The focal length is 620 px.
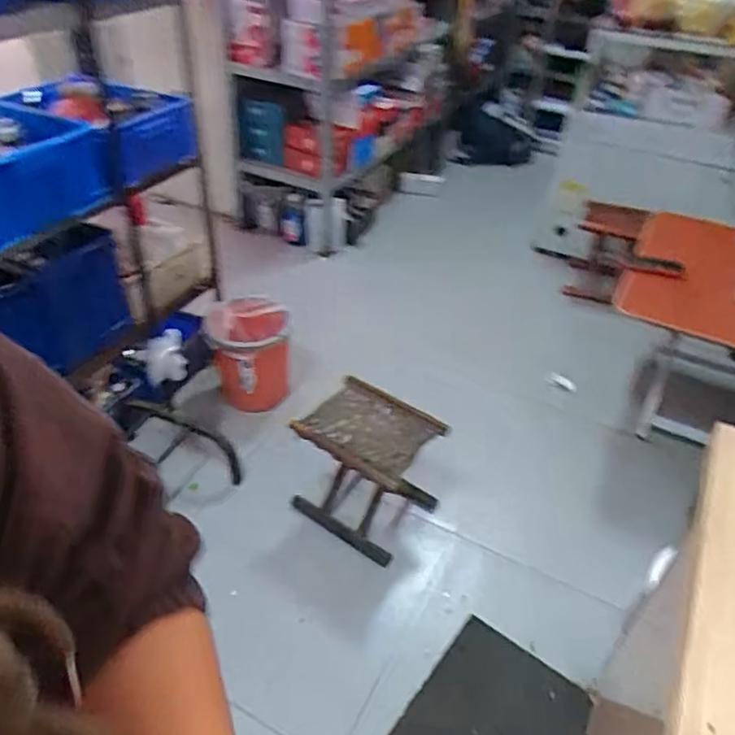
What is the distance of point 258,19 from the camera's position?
220.9cm

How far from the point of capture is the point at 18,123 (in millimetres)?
1338

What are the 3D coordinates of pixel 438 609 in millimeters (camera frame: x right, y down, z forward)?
(159, 541, 1378)

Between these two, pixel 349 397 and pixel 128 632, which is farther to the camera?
pixel 349 397

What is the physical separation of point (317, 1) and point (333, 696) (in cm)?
213.8

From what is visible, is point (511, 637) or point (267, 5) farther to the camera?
point (267, 5)

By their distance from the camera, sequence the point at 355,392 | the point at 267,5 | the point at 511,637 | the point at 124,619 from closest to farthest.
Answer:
1. the point at 124,619
2. the point at 511,637
3. the point at 355,392
4. the point at 267,5

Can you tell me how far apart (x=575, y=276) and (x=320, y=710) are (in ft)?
5.915

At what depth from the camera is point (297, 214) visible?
251.2 centimetres

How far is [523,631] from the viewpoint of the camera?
1324 mm

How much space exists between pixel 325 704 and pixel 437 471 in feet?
2.368

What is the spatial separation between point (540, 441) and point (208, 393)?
3.603 feet

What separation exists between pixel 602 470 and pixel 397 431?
0.912 meters

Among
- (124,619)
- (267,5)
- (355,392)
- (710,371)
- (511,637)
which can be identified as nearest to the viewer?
(124,619)

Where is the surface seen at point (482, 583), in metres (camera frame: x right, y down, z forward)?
(0.264, 0.495, 1.413)

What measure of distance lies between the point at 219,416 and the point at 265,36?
1.384 m

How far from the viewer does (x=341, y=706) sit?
47.67 inches

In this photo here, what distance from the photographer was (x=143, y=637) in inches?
10.55

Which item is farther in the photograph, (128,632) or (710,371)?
(710,371)

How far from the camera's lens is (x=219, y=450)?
154.8 cm

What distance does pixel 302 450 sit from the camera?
164.8 cm

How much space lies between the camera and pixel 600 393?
202.2 centimetres

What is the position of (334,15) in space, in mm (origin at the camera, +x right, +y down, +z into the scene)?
(-113, -1204, 2110)
